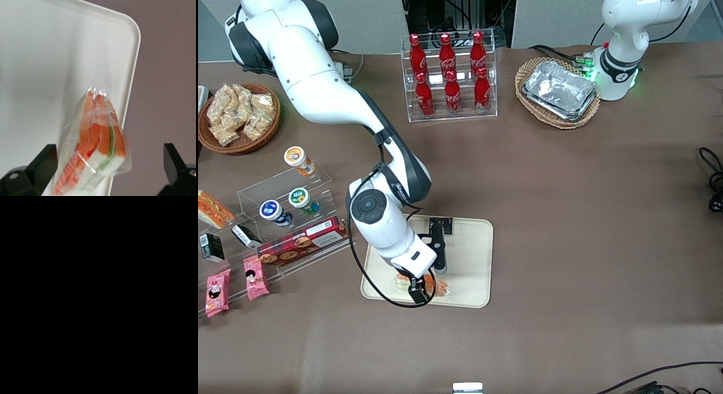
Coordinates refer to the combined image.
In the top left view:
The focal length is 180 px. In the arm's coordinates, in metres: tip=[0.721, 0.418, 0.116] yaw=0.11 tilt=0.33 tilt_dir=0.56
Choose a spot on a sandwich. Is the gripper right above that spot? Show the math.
Sandwich: at (98, 146)
Going straight down, the gripper lands at: (106, 138)
Offset right in the image ~ -0.009 m
Offset up in the image ~ -0.007 m
Image right, in the arm's axes = (cos(yaw), sin(yaw)) = (cos(0.11), sin(0.11)) = (0.994, 0.110)
Image up, in the arm's axes = (-sin(yaw), cos(yaw)) = (-0.110, 0.994)
Move = offset right * image right + offset up * image up = -0.009 * (0.994, 0.110) + (-0.007) * (-0.110, 0.994) = (-0.008, -0.008) m
Target = tip + move = (0.721, 0.418) + (-0.008, -0.008) = (0.713, 0.410) m
Length of the move = sqrt((-0.008)**2 + (-0.008)**2) = 0.011 m
Lined up (within 0.02 m)? 0.011 < 0.02, so yes
